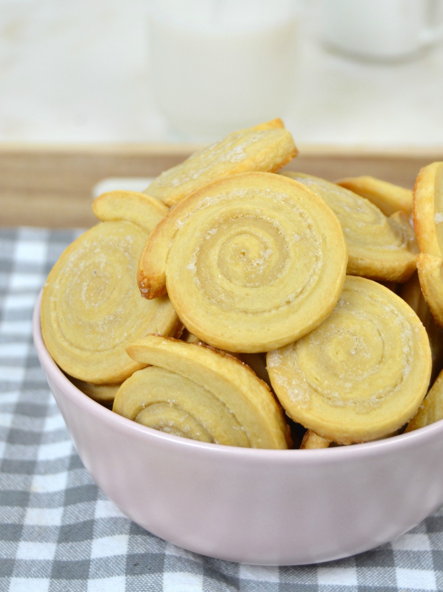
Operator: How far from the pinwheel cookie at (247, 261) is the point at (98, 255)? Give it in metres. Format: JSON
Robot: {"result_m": 0.067}
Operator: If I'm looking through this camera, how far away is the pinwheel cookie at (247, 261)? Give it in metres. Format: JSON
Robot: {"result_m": 0.347}
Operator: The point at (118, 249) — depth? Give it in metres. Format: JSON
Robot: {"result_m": 0.382}
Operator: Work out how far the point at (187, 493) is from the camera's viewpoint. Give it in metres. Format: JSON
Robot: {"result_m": 0.344}
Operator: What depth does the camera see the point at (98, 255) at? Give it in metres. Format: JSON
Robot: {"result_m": 0.386}
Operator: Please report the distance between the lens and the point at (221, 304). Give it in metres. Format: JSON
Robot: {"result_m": 0.341}
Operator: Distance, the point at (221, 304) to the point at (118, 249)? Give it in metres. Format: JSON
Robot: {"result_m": 0.060}
